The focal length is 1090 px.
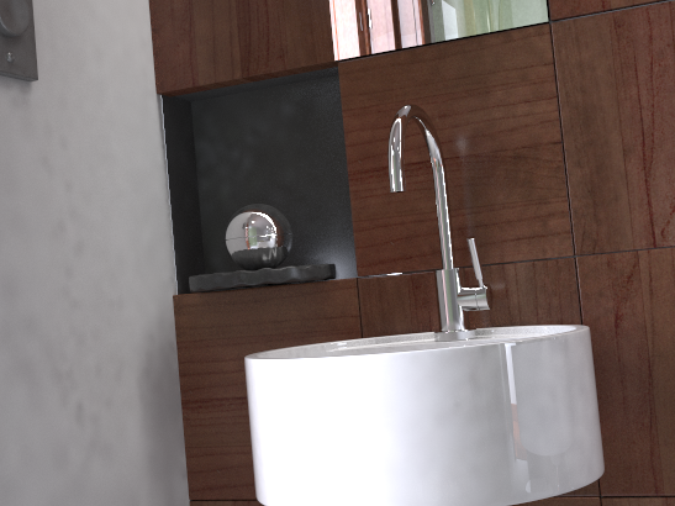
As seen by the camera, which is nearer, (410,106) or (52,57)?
(410,106)

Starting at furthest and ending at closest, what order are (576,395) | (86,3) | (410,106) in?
1. (86,3)
2. (410,106)
3. (576,395)

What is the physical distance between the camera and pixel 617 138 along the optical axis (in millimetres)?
1438

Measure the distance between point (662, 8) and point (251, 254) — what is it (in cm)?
66

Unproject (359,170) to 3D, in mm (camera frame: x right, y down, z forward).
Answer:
(32, -119, 1584)

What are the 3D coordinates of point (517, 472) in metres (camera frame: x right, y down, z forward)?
(0.19, 0.23, 1.14)

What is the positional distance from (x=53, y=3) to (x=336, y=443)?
758mm

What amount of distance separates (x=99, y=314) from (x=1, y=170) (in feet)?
0.86

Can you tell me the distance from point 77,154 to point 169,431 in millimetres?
447

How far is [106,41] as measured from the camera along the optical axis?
63.4 inches

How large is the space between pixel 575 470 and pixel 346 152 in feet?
2.00

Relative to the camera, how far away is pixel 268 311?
1644mm

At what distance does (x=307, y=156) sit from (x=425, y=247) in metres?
0.30

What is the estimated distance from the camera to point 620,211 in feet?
4.71

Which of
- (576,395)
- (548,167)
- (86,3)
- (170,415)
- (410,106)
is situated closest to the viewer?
(576,395)

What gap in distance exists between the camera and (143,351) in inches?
64.0

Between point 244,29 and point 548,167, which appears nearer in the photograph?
point 548,167

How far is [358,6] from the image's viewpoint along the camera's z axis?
158 cm

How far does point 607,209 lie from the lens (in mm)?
1444

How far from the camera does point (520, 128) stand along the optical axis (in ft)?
4.89

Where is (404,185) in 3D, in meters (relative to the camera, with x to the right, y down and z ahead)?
(0.08, -0.08, 1.32)

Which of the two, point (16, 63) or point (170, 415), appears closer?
point (16, 63)

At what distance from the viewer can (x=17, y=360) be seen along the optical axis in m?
1.37
